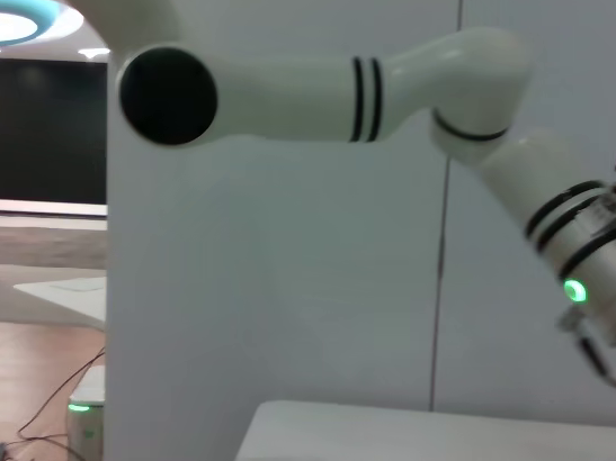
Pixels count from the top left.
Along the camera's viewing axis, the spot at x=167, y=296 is 76.5 centimeters out.
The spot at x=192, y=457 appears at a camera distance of 78.9 centimeters.
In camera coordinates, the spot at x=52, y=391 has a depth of 234.8 centimeters.
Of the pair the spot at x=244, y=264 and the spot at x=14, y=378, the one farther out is the spot at x=14, y=378.
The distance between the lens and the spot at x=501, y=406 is 75.6 centimeters.
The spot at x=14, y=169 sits 421.9 centimeters from the camera.
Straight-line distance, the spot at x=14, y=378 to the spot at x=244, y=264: 200.3 centimeters.
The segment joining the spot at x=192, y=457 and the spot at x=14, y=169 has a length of 386.8 centimeters.
